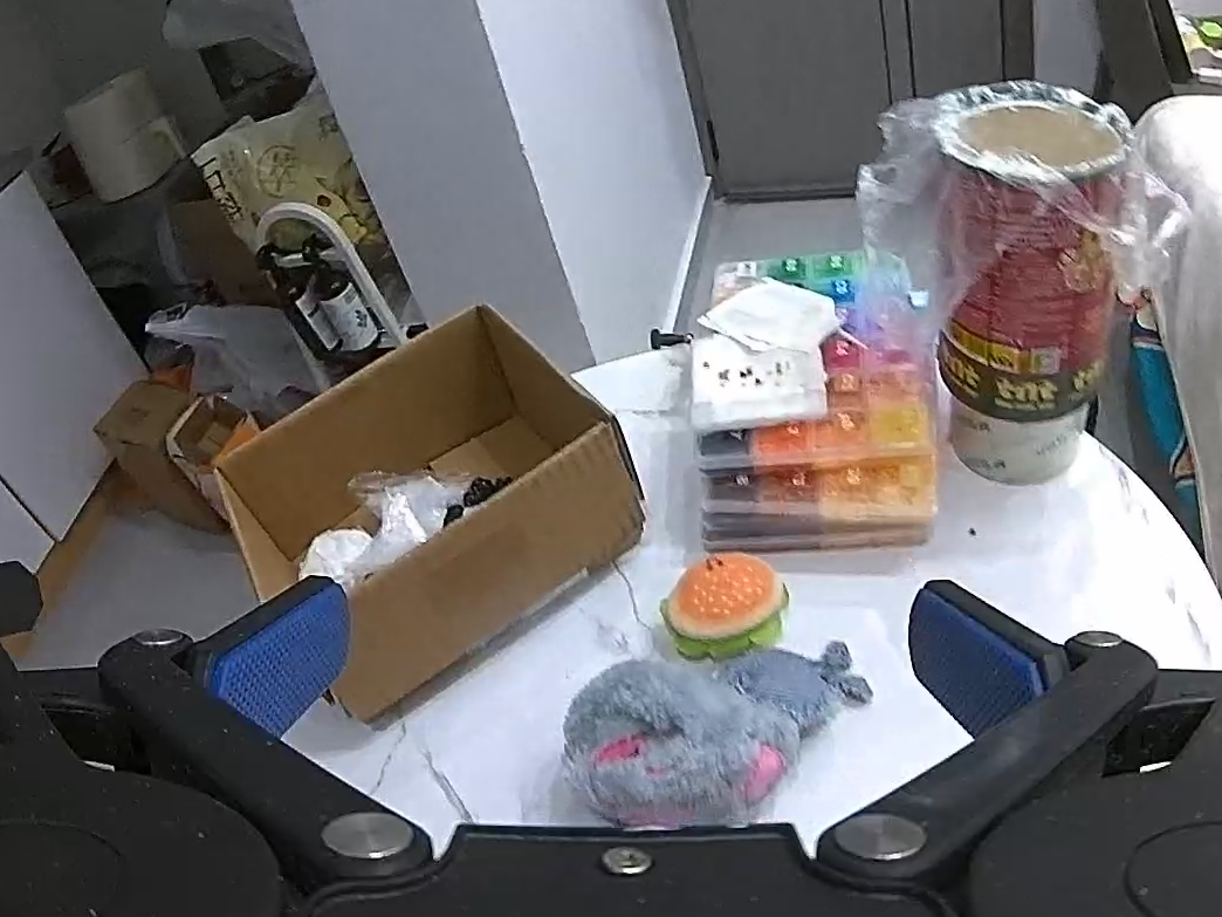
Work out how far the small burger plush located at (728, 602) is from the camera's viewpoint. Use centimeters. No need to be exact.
That's 42 centimeters.
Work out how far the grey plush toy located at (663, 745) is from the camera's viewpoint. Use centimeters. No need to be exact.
That's 34 centimeters.
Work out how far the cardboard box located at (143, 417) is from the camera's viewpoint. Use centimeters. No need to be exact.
That's 150 centimeters.
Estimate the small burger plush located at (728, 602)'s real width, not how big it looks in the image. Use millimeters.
I'd put it at 62 millimeters.
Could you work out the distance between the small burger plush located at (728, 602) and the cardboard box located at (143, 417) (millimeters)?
Roughly 1461 millimeters in a straight line.
